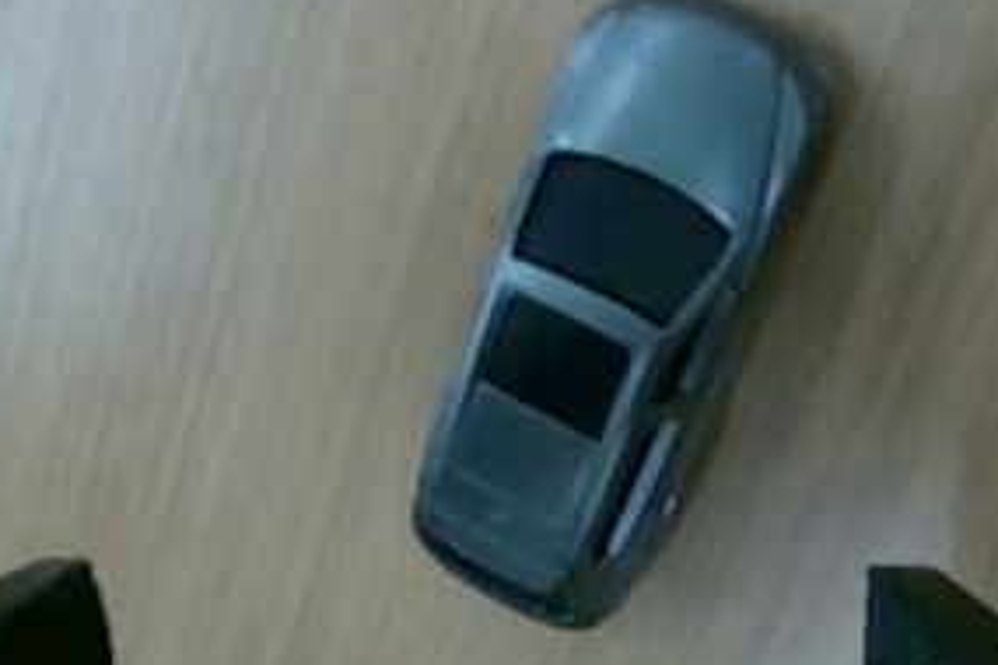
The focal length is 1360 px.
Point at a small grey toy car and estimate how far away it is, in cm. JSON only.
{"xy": [625, 299], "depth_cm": 13.2}
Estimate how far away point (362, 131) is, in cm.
16.3
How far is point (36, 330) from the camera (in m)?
0.191
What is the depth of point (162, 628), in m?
0.188
